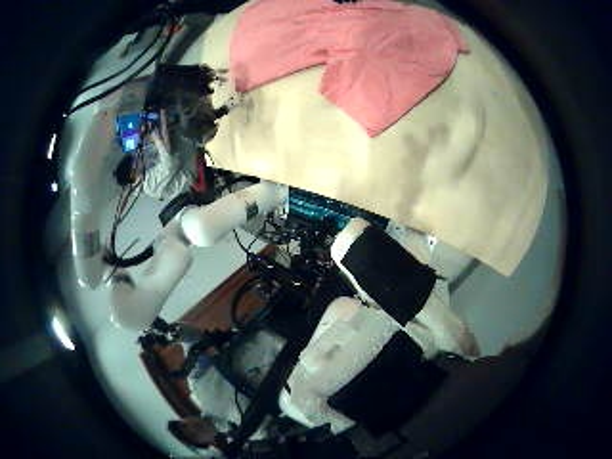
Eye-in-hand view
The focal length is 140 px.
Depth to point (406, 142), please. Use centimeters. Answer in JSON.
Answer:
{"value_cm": 20.3}
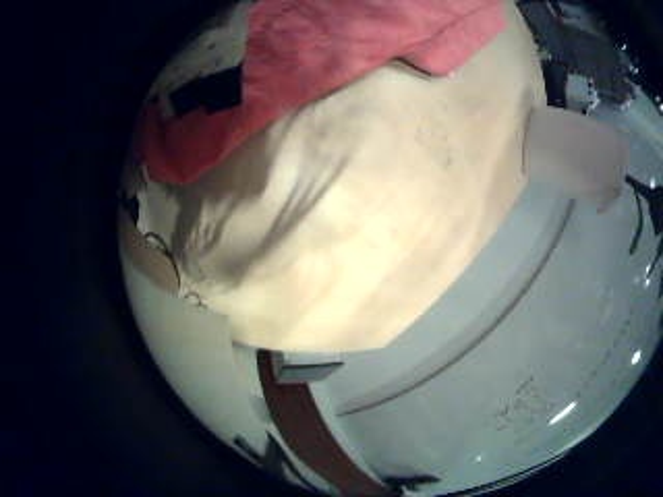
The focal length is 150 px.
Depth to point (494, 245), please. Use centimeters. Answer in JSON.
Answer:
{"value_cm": 69.1}
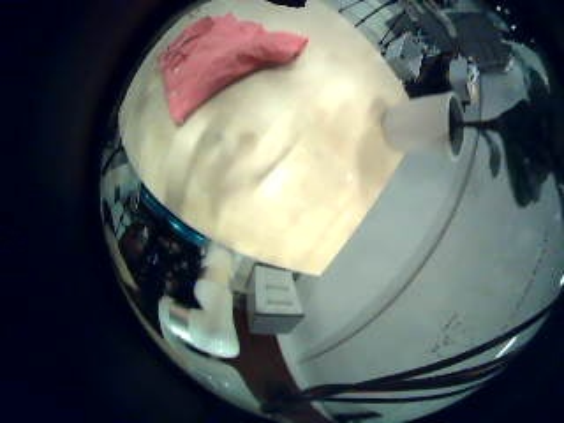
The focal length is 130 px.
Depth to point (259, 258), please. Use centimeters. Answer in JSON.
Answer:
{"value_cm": 32.5}
